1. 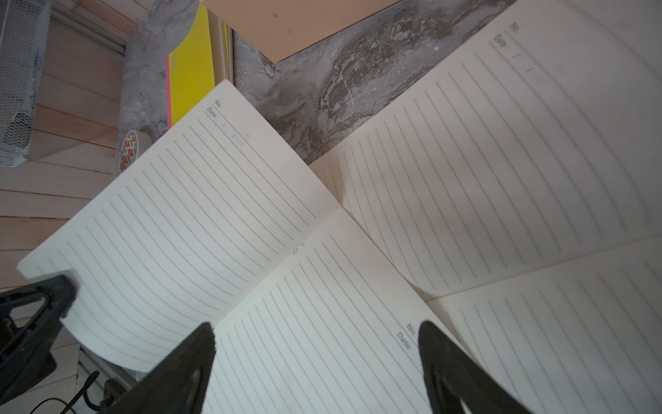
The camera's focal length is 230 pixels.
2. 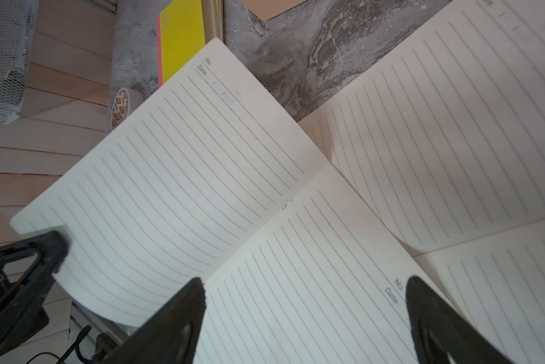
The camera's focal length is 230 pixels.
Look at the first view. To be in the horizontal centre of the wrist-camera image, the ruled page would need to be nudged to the left.
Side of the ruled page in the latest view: right.
